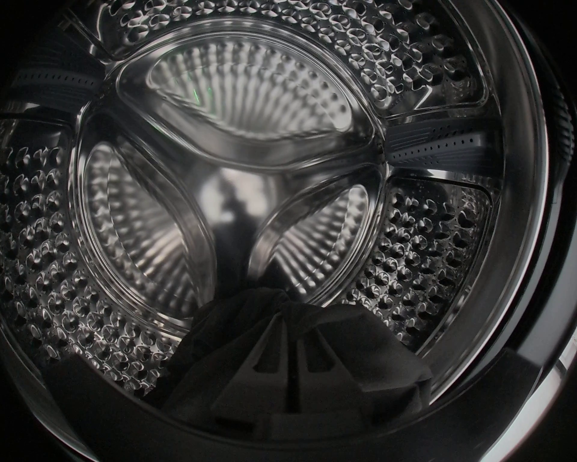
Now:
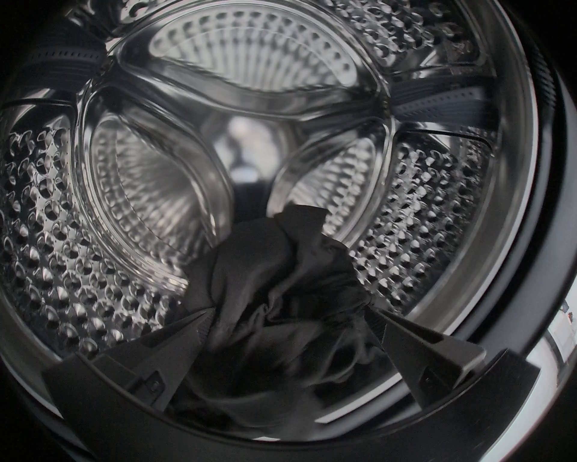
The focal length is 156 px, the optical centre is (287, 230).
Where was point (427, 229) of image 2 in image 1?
[420, 281]
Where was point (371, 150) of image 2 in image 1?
[364, 195]
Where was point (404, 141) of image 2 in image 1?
[398, 187]
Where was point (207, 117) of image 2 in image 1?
[195, 164]
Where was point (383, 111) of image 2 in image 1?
[378, 156]
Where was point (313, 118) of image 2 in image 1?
[304, 168]
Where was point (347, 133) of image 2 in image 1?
[339, 181]
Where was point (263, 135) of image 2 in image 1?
[250, 186]
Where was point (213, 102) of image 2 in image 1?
[201, 148]
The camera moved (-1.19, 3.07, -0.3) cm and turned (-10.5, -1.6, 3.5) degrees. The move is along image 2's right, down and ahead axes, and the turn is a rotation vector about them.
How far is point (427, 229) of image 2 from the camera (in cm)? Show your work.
Same point in image 1: (420, 281)
Lens distortion: too large to triangulate
Estimated depth ≈ 19.7 cm
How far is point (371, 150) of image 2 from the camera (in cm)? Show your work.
Same point in image 1: (364, 195)
Lens distortion: too large to triangulate
Estimated depth ≈ 23.2 cm
